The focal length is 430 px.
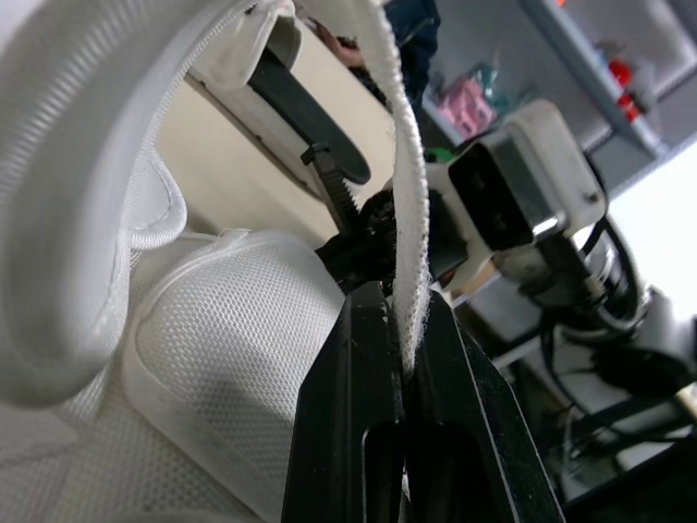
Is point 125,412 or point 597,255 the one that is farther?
point 597,255

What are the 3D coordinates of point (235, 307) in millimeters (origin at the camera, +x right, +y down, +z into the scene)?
(-29, 12, 110)

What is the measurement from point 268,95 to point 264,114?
0.014 metres

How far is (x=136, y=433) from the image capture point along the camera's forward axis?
0.282 ft

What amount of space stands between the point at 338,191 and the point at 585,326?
0.207 m

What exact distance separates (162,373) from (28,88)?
6.0 centimetres

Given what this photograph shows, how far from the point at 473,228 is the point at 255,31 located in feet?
0.662

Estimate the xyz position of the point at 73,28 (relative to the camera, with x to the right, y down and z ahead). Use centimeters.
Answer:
(-5.0, -4.2, 7.6)

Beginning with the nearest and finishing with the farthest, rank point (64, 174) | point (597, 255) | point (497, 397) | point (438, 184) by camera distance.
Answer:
point (497, 397) → point (64, 174) → point (438, 184) → point (597, 255)

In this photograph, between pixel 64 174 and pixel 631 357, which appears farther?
pixel 631 357

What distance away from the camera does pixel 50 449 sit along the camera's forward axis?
0.085m

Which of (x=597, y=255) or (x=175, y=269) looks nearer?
(x=175, y=269)

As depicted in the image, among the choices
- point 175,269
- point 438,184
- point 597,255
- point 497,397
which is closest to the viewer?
point 497,397

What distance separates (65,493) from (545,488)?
0.088 metres

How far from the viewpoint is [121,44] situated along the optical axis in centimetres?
7.9

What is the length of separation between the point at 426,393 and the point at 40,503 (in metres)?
0.080

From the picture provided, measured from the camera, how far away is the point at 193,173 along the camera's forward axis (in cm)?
23.9

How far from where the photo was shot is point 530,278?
251mm

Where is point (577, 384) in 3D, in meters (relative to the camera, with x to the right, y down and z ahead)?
(0.189, 0.102, 0.354)

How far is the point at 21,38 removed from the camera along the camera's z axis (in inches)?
3.00

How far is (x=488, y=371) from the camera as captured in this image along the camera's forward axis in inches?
2.59

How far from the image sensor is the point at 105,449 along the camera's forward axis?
0.278ft

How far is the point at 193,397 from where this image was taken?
91 mm
